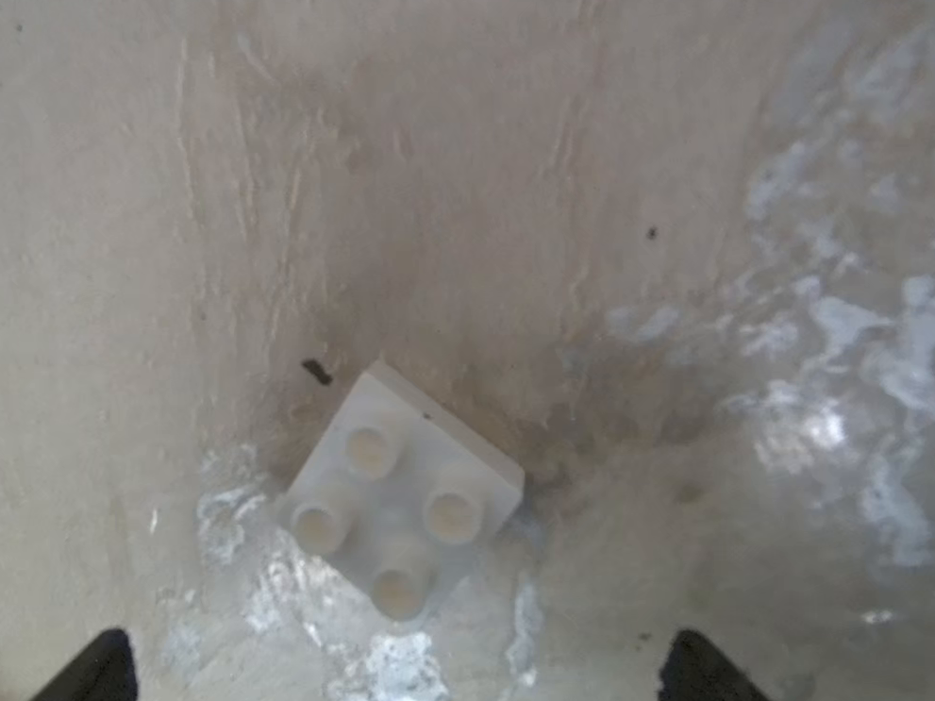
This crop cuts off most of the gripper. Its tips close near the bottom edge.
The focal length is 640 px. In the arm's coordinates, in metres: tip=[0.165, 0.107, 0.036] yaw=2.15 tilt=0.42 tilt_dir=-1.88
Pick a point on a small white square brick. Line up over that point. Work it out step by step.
Small white square brick: at (405, 490)
Going straight down, the gripper lands at: (413, 636)
Error right in the picture ~ -0.001 m
Error up in the picture ~ 0.024 m
Picture right, in the arm's axes = (cos(yaw), sin(yaw)) = (cos(2.15), sin(2.15)) = (-0.547, 0.837)
Picture up, in the arm's axes = (-sin(yaw), cos(yaw)) = (-0.837, -0.547)
Move = error right * picture right + error up * picture up = -0.001 * (-0.547, 0.837) + 0.024 * (-0.837, -0.547) = (-0.020, -0.014) m
Goal = tip + move = (0.165, 0.107) + (-0.020, -0.014) = (0.145, 0.093) m
Distance to move = sqrt((-0.020)**2 + (-0.014)**2) = 0.024 m
Lined up to begin with (within 0.02 m)? 0.024 >= 0.02, so no
